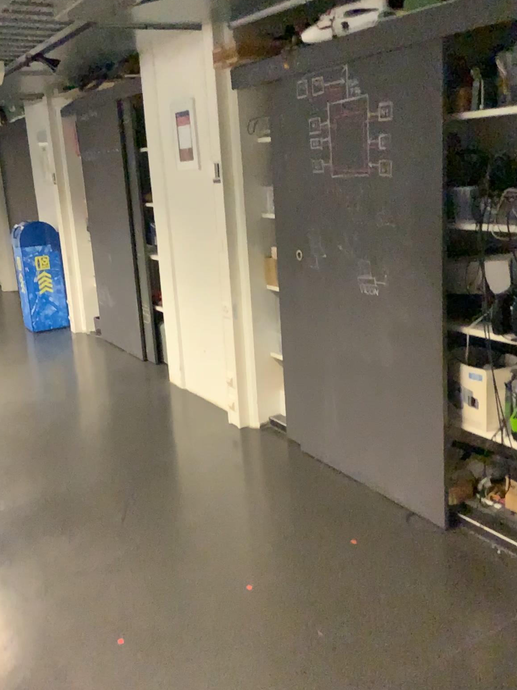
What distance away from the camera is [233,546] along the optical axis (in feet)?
9.52

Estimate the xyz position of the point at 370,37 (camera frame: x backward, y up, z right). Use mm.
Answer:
(-2723, 1198, 439)

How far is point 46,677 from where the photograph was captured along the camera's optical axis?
7.31 feet

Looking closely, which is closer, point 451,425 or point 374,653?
point 374,653

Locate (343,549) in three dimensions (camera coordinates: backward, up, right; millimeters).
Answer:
(-2823, -800, 335)

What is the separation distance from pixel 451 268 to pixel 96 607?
73.9 inches

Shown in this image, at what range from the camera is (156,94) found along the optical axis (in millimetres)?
4524

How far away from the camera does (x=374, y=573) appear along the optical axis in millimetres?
2656

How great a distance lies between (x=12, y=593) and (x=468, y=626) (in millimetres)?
1622

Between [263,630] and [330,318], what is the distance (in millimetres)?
1466

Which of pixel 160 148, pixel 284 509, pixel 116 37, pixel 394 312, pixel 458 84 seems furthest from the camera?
pixel 160 148

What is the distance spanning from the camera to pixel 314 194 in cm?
328

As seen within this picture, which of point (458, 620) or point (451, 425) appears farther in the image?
point (451, 425)

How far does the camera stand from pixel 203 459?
378 cm

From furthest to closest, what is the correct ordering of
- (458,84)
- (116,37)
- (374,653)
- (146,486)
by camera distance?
(116,37), (146,486), (458,84), (374,653)

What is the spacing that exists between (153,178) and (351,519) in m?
2.80

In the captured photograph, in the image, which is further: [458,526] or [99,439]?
[99,439]

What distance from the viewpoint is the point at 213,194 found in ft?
12.9

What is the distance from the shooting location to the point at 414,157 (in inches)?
105

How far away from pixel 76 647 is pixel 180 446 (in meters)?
1.68

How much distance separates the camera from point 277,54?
3.47 meters

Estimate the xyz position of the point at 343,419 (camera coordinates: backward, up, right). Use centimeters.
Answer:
(-339, -35, 41)

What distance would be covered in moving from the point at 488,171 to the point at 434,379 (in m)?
0.87
